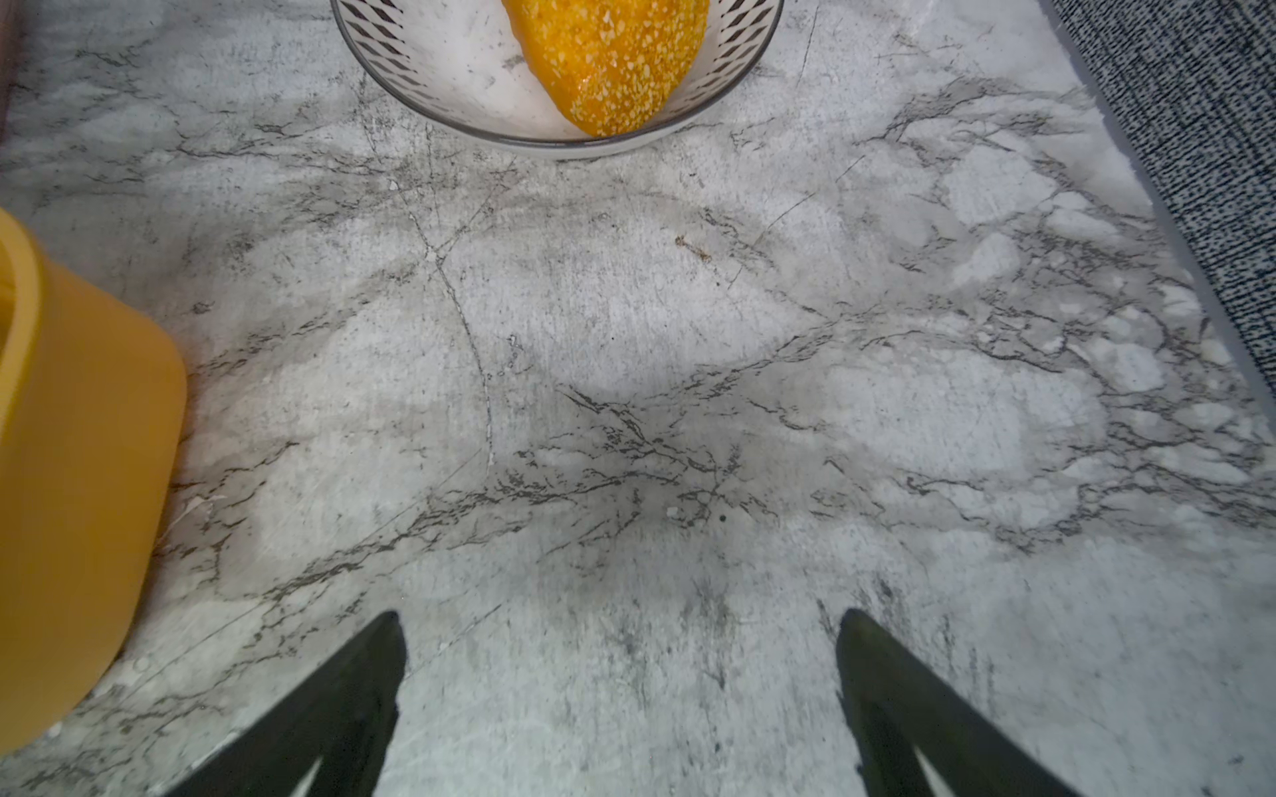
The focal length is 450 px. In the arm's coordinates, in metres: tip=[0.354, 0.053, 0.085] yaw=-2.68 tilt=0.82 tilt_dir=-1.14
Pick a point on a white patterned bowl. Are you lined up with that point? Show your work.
White patterned bowl: pixel (440, 54)
Spot straight below the gripper: (618, 611)
Offset right in the picture: about -0.094 m
Offset up in the picture: about 0.243 m
Picture right, in the arm's axes = (cos(yaw), sin(yaw)) = (cos(-2.68), sin(-2.68)) = (-0.895, -0.445)
Picture up, in the arm's axes = (-sin(yaw), cos(yaw)) = (0.445, -0.895)
Move = offset right * picture right + offset up * picture up = -0.094 * (-0.895, -0.445) + 0.243 * (0.445, -0.895) = (0.192, -0.176) m
Goal = tip + move = (0.354, 0.053) + (0.192, -0.176) = (0.546, -0.123) m
Distance to move = sqrt(0.192^2 + (-0.176)^2) = 0.260 m
Lined up (within 0.02 m)? 0.260 >= 0.02, so no
